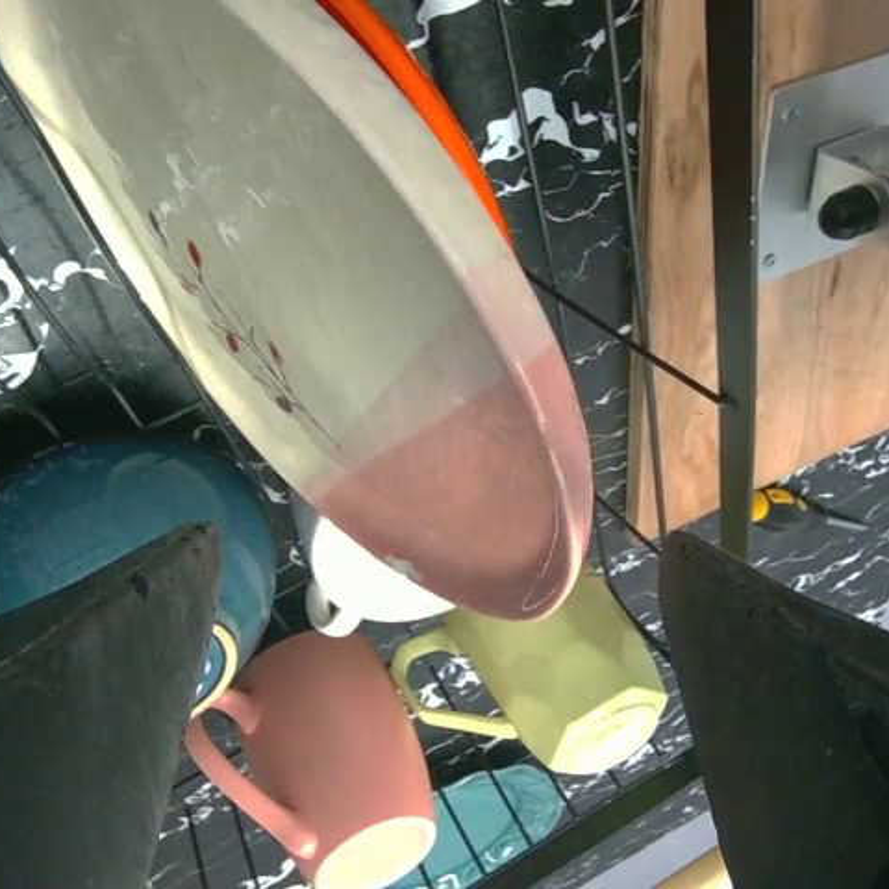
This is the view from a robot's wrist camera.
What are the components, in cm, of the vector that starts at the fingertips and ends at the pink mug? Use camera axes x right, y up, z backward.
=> (-4.7, -13.0, -19.3)
